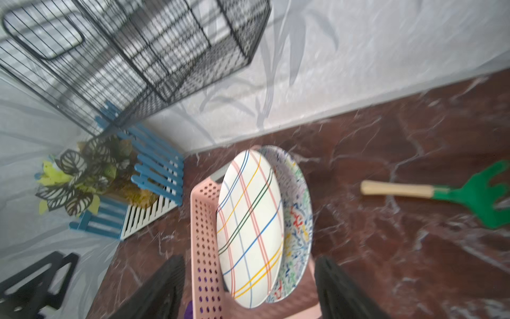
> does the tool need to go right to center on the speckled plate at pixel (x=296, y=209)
Yes.
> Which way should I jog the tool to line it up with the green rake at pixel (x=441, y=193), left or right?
The green rake at pixel (x=441, y=193)? right.
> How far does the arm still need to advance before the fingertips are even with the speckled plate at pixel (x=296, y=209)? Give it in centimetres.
Close to 14.7 cm.
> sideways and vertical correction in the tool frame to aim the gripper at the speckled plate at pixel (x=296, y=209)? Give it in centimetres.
You'd move 6.4 cm right and 9.2 cm down.
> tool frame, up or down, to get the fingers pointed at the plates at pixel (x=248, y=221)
It's down.
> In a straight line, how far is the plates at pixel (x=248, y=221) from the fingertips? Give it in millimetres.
Approximately 251 mm.
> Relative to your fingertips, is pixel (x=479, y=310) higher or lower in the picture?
In the picture, pixel (x=479, y=310) appears lower than the fingertips.
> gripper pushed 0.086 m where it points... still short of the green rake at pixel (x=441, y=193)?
Yes.
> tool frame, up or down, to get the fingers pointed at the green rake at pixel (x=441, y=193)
It's down in the gripper's frame.
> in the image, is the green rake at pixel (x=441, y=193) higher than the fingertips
Yes.
